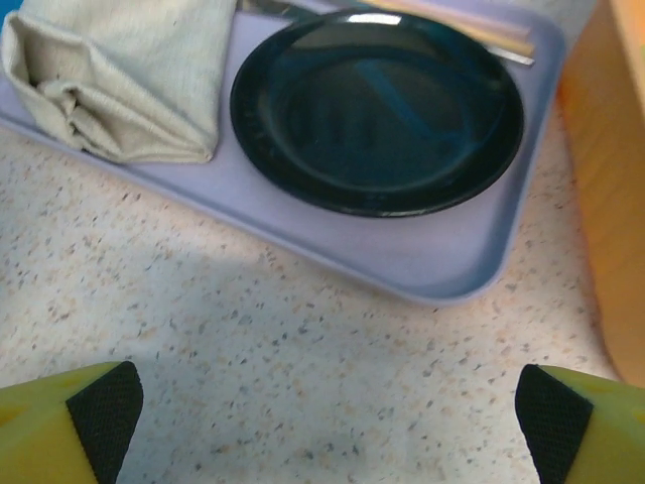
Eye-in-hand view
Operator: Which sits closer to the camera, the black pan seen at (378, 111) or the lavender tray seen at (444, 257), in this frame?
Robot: lavender tray
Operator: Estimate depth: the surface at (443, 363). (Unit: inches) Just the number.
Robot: 6
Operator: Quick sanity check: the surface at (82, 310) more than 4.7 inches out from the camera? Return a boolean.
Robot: true
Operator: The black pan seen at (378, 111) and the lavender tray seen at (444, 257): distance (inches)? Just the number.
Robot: 3
